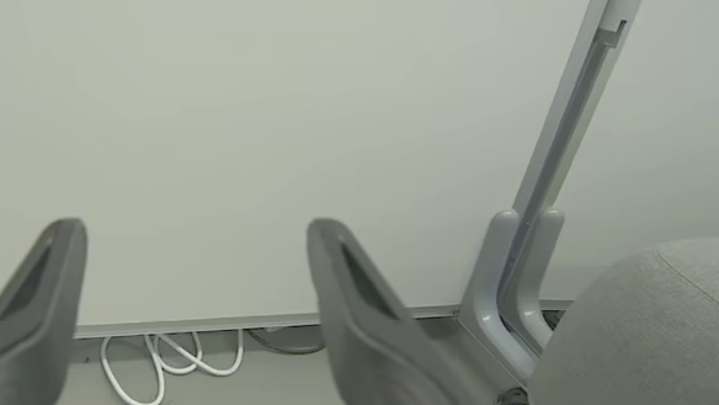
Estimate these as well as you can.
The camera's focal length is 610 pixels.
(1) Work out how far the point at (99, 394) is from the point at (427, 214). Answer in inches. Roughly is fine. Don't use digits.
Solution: Nineteen inches.
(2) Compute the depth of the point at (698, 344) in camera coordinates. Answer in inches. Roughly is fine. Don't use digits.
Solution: Twenty-two inches.
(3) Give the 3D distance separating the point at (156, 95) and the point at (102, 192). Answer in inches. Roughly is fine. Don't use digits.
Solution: Five inches.
